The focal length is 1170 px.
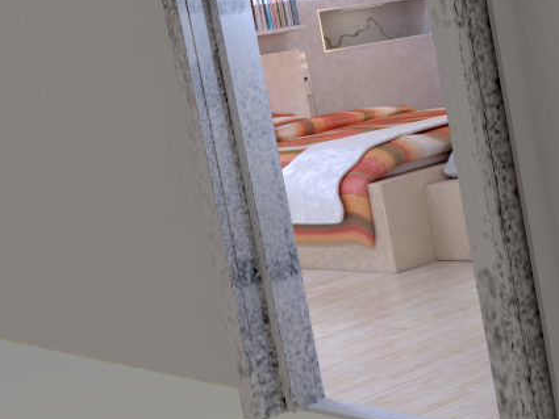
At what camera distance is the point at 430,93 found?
28.2ft

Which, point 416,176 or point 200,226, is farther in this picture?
point 416,176

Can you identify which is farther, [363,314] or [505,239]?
[363,314]

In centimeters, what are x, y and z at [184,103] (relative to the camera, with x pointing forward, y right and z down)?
(290, -23, -26)

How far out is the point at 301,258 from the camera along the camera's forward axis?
5046mm

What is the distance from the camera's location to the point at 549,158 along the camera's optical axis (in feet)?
7.10

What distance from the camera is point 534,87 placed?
2154 mm

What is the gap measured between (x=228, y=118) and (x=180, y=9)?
29 cm

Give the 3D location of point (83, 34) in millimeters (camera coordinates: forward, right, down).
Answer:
(3672, -603, -542)

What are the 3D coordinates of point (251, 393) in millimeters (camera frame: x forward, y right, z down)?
(2935, -66, 457)

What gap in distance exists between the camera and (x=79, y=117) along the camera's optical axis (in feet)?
12.5

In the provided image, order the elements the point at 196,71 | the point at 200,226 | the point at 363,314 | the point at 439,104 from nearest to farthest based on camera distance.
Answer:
the point at 196,71 → the point at 200,226 → the point at 363,314 → the point at 439,104

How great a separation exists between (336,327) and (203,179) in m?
1.07

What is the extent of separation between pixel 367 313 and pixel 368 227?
703 mm

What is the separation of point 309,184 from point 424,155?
48 cm

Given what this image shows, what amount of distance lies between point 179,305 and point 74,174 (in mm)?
694

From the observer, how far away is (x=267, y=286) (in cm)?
293

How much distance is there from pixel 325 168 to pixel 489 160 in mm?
2646

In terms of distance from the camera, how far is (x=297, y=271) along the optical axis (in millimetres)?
2977

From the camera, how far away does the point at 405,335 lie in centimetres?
350

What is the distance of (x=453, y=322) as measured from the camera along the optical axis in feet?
11.6

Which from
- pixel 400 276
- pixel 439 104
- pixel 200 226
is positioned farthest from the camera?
pixel 439 104

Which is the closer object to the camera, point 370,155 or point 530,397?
point 530,397
